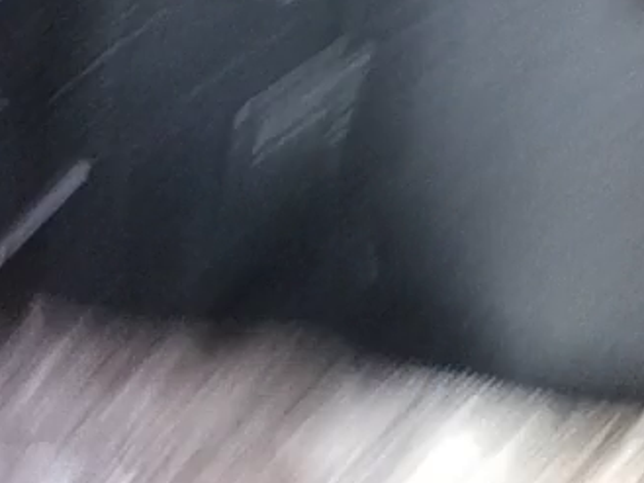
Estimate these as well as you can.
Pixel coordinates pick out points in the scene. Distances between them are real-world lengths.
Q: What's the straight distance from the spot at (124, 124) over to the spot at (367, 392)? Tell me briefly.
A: Around 69 millimeters, point to point.
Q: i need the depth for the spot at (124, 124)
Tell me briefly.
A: About 113 millimeters.
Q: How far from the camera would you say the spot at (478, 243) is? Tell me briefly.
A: Roughly 120 millimeters.
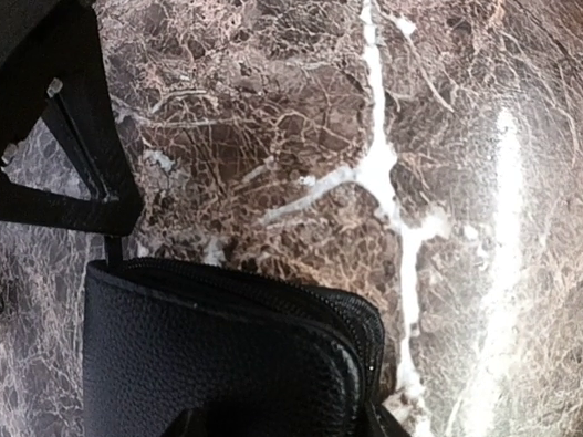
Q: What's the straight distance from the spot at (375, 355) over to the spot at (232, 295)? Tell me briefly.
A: Around 47 millimeters, point to point.
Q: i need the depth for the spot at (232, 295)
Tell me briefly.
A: About 103 millimeters.
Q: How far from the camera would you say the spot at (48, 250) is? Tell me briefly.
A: Roughly 156 millimeters.
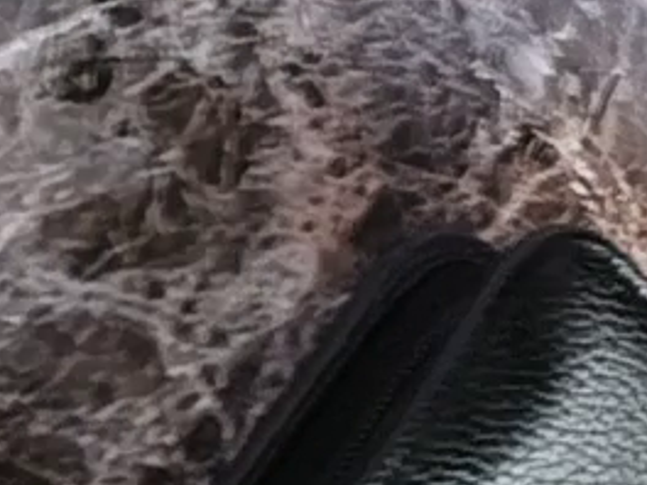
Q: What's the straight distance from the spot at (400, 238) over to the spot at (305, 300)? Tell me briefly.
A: Around 21 millimeters, point to point.
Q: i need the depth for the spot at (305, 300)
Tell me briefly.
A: About 141 millimeters.
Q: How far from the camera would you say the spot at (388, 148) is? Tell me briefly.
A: Roughly 151 millimeters.
